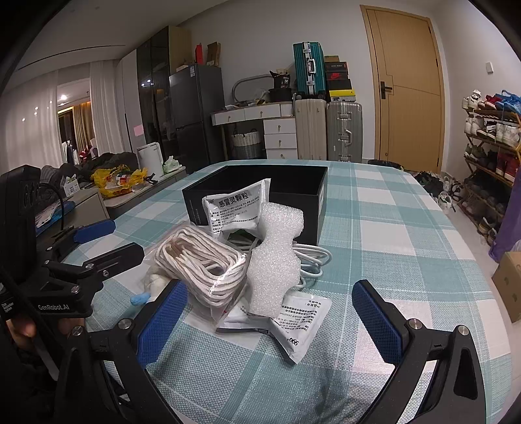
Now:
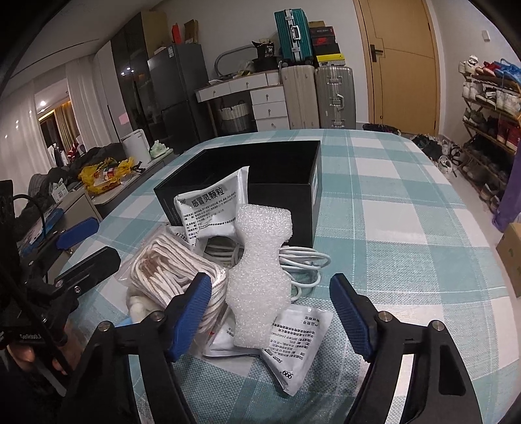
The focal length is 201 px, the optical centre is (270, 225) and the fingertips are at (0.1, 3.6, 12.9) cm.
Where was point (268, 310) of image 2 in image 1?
[281, 284]
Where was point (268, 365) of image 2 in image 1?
[275, 337]
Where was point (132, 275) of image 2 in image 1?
[157, 255]
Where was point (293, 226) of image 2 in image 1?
[304, 223]
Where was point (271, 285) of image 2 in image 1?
[285, 264]
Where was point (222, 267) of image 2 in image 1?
[242, 253]
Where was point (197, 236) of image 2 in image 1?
[221, 230]
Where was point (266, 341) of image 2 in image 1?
[277, 312]
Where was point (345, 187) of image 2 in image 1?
[346, 210]
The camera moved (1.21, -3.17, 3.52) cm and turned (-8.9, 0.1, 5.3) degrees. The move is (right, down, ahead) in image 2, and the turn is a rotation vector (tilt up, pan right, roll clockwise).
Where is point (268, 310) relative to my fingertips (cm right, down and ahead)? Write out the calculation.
Match in image 1: (281, 284)
Lens distortion: small
With the camera's turn undone = (281, 284) rotated by (8.9, -0.1, -5.3) degrees = (284, 250)
Parallax in y = 250 - 310 = -60 px
Pixels from centre = 250 - 225 = 25 px
Depth = (focal length × move down - pixels from centre × move ahead) / parallax = (201 × (-3.17) - 25 × 3.52) / (-60) = (-637.17 - 88) / (-60) = -725.17 / (-60) = 12.1 cm
Right of the camera ≈ -0.1 cm
Down from the camera ≈ 5.4 cm
From the fingertips = (right, down, depth) - fingertips = (-0.1, 5.4, 12.1) - (0.1, 3.6, 12.9) = (-0.2, 1.8, -0.8) cm
Between the fingers? maybe
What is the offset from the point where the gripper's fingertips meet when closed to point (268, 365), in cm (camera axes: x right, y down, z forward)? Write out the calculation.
Match in image 1: (275, 337)
Lens distortion: too large to triangulate
Estimated depth ≈ 11.0 cm
Right of the camera ≈ -0.1 cm
Down from the camera ≈ 9.3 cm
From the fingertips = (right, down, depth) - fingertips = (-0.1, 9.3, 11.0) - (0.1, 3.6, 12.9) = (-0.2, 5.7, -1.9) cm
Between the fingers? no
